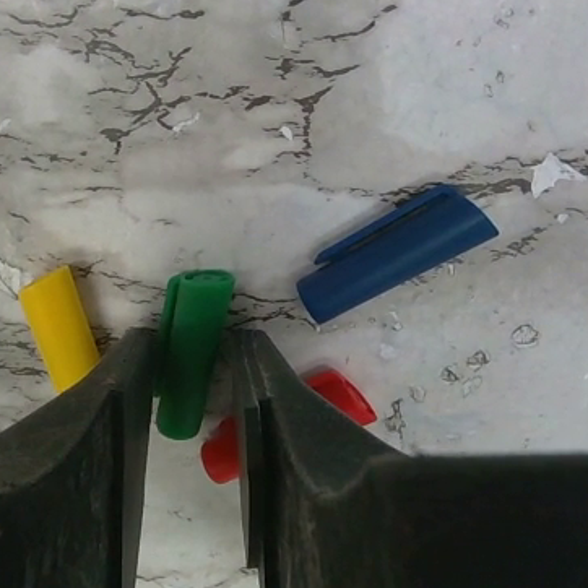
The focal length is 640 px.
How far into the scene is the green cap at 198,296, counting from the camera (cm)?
14.0 cm
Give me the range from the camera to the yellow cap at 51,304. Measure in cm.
14.2 cm
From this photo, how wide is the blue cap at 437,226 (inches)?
0.5 in
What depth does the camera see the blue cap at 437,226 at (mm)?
129 mm
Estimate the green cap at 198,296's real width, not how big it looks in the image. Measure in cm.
1.3 cm
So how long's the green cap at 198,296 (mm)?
41 mm
